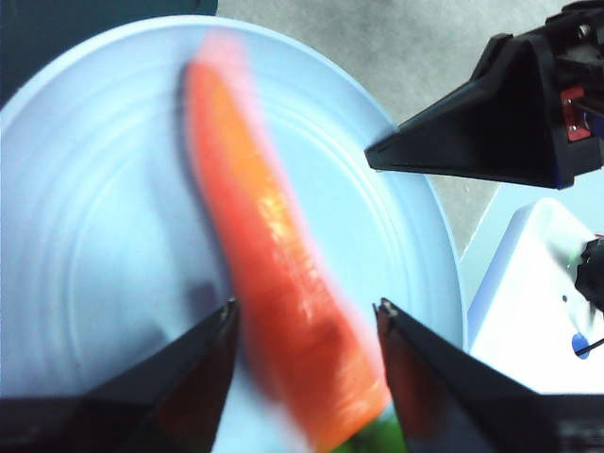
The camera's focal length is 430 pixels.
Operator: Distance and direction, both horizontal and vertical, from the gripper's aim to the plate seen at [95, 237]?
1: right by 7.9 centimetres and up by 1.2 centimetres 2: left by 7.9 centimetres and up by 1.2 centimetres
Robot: 2
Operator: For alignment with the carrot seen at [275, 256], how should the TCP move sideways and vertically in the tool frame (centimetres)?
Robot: Left by 1.4 centimetres and up by 0.3 centimetres.
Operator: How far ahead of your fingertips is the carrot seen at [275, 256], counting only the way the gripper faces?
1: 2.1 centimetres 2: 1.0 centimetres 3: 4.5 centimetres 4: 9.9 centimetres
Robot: 3
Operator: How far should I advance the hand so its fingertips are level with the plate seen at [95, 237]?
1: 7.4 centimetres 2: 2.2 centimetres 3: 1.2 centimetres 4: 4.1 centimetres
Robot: 4
